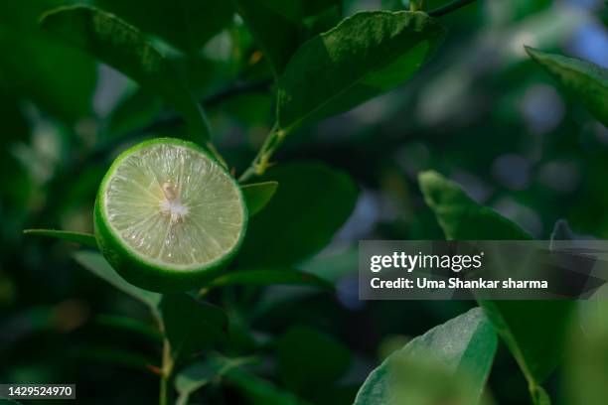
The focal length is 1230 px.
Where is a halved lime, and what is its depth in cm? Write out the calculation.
Position in the image: (168, 215)
Endpoints: (136, 146), (198, 285)
Size in the image = √((198 - 136)² + (285 - 146)²) = 152 px
Actual size ≈ 4.5 cm
Distance = focal length × actual size / size in the image = 1230 × 4.5 / 152 = 36.4 cm
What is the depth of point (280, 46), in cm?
39.6
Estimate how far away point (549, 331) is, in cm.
36.7
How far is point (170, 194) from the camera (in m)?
0.363
